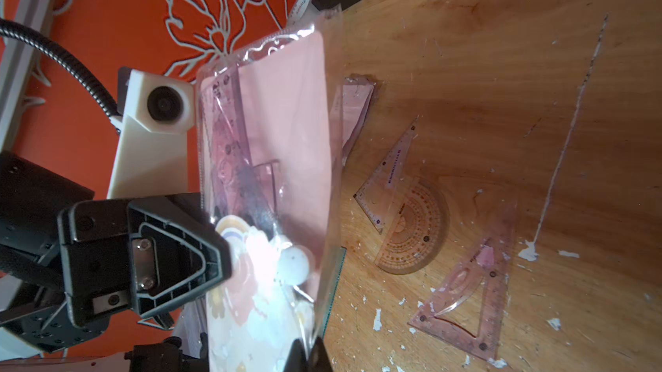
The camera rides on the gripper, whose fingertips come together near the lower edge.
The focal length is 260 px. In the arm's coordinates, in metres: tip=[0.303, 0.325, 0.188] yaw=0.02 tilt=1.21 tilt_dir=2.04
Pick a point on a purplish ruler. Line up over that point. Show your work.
Purplish ruler: pixel (227, 134)
Where the gripper would land: (487, 364)
Gap right in the picture ≈ -0.015 m
Gap up in the picture ≈ 0.084 m
Picture right, in the arm's axes = (cos(yaw), sin(yaw)) = (cos(0.02), sin(0.02)) = (1.000, 0.020)
Picture up, in the arm's axes = (-sin(yaw), cos(yaw)) = (-0.020, 1.000)
Move = gap right × picture right + gap up × picture up = -0.015 × (1.000, 0.020) + 0.084 × (-0.020, 1.000) = (-0.017, 0.084) m
Target = tip + move = (0.303, 0.325) + (-0.017, 0.084) = (0.286, 0.409) m
Distance to move = √((-0.017)² + 0.084²) = 0.086 m
Lined up before the move (within 0.02 m)? 0.086 ≥ 0.02, so no
